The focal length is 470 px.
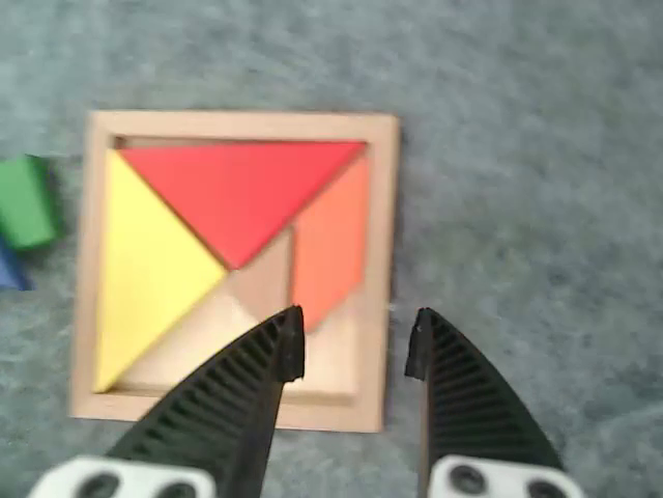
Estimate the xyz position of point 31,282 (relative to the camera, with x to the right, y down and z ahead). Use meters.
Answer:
(-0.131, 0.017, 0.210)

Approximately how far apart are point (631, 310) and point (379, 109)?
12.6 cm

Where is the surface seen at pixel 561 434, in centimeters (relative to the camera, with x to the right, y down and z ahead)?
(9.2, 7.5, 18.5)

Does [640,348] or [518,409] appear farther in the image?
[640,348]

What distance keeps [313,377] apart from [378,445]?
0.130ft

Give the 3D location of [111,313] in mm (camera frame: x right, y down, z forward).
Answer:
(-90, 30, 198)

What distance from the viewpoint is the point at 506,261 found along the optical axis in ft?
0.617

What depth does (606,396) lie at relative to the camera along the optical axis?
0.602ft

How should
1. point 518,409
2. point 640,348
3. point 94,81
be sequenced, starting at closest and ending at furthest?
point 518,409, point 640,348, point 94,81

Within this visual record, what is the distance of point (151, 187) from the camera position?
19.9 cm

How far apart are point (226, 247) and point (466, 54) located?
0.125 meters

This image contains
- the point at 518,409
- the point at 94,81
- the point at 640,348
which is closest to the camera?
the point at 518,409

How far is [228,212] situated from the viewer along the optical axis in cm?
19.4

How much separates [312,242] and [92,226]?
0.312 ft

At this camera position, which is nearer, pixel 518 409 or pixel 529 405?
pixel 518 409

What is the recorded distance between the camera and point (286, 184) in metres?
0.191

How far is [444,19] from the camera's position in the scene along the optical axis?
19.1 centimetres

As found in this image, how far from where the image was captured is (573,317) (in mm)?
185

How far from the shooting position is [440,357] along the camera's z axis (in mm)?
107

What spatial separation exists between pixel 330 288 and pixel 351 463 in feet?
0.236

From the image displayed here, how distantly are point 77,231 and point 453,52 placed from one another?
17.8cm

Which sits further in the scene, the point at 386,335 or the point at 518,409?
the point at 386,335

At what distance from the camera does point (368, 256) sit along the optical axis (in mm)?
189
